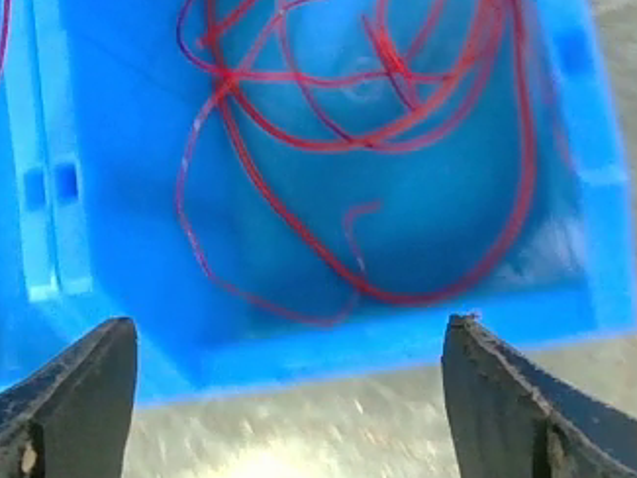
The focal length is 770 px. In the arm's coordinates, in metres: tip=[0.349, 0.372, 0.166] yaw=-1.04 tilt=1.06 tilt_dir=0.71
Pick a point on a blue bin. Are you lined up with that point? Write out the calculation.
Blue bin: at (34, 216)
Going straight down, the gripper lands at: (385, 347)
Gap right in the picture ≈ -0.089 m
Gap up in the picture ≈ 0.038 m
Picture right, in the arm's axes = (cos(yaw), sin(yaw)) = (cos(-1.04), sin(-1.04)) = (0.506, -0.862)
Picture up, in the arm's axes = (-sin(yaw), cos(yaw)) = (0.862, 0.506)
Move = gap right * picture right + gap up * picture up = -0.089 * (0.506, -0.862) + 0.038 * (0.862, 0.506) = (-0.012, 0.096) m
Target = tip + move = (0.349, 0.372) + (-0.012, 0.096) = (0.337, 0.468) m
Length of the move = sqrt((-0.012)^2 + 0.096^2) = 0.097 m
Lined up (within 0.02 m)? 0.097 >= 0.02, so no
